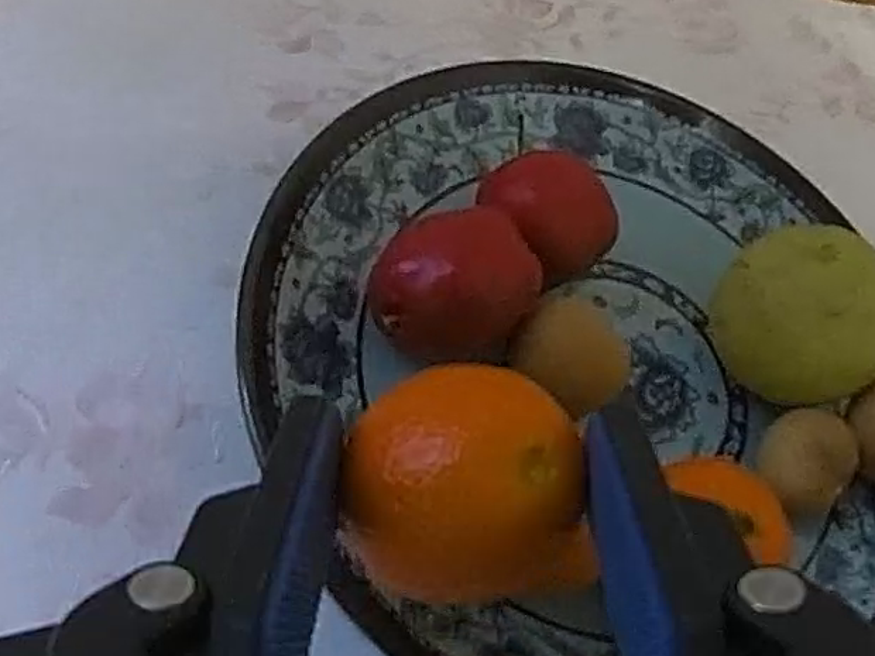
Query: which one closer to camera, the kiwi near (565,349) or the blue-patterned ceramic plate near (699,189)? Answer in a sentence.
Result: Of the blue-patterned ceramic plate near (699,189) and the kiwi near (565,349), the one nearer the lens is the kiwi.
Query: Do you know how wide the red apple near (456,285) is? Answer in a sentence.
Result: The red apple near (456,285) measures 3.1 centimeters across.
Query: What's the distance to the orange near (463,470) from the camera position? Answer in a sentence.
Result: The range from the camera to the orange near (463,470) is 11.0 centimeters.
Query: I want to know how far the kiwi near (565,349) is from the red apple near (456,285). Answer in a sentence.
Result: The segment joining the kiwi near (565,349) and the red apple near (456,285) has a length of 2.6 centimeters.
